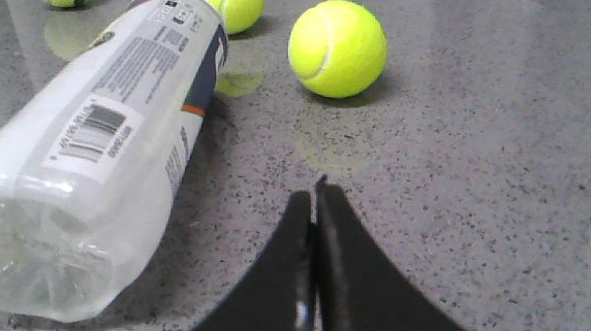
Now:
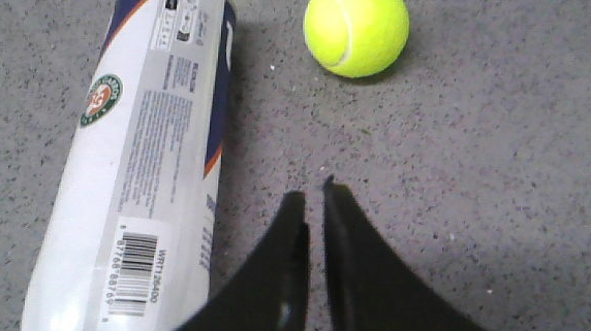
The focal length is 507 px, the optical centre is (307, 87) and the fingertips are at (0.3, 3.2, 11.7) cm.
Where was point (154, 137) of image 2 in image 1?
[138, 60]
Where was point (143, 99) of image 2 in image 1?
[133, 40]
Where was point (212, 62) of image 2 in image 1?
[202, 46]
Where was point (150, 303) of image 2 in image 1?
[107, 156]
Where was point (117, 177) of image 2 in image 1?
[95, 74]
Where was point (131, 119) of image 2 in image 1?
[119, 48]
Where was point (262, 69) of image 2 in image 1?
[248, 100]
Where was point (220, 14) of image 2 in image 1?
[214, 27]
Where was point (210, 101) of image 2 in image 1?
[196, 67]
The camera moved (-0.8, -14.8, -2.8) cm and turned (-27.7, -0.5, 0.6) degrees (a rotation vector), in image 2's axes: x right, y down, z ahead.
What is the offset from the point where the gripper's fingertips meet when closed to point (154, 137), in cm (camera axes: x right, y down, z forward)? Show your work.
In image 1: (138, 60)
Lens distortion: small
Corrected for the turn = (138, 60) rotated by (27.7, 0.5, -0.6) degrees = (115, -212)
Shift in y = -212 - 137 = -349 px
Pixels from centre = -212 - 87 = -299 px
Depth = (focal length · move down - pixels from centre · move ahead) / shift = (507 · (-14.8) - (-299) · (-2.8)) / (-349) = (-7503.6 - 837.2) / (-349) = -8340.8 / (-349) = 23.9 cm
Right of the camera = (x - centre x) · depth / focal length = (154 - 307) · 23.9 / 507 = -7.2 cm
Down from the camera = (y - centre y) · depth / focal length = (137 - 87) · 23.9 / 507 = 2.4 cm
From the fingertips = (right, down, depth) - fingertips = (-7.2, 2.4, 23.9) - (0.3, 3.2, 11.7) = (-7.5, -0.8, 12.2) cm
Between the fingers? no
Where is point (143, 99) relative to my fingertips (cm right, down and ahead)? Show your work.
In image 1: (133, 40)
Lens distortion: small
Corrected for the turn = (133, 40) rotated by (27.7, 0.5, -0.6) degrees = (104, -239)
Shift in y = -239 - 99 = -338 px
Pixels from centre = -239 - 87 = -326 px
Depth = (focal length · move down - pixels from centre · move ahead) / shift = (507 · (-14.8) - (-326) · (-2.8)) / (-338) = (-7503.6 - 912.8) / (-338) = -8416.4 / (-338) = 24.9 cm
Right of the camera = (x - centre x) · depth / focal length = (143 - 307) · 24.9 / 507 = -8.1 cm
Down from the camera = (y - centre y) · depth / focal length = (99 - 87) · 24.9 / 507 = 0.6 cm
From the fingertips = (right, down, depth) - fingertips = (-8.1, 0.6, 24.9) - (0.3, 3.2, 11.7) = (-8.4, -2.6, 13.2) cm
Between the fingers? no
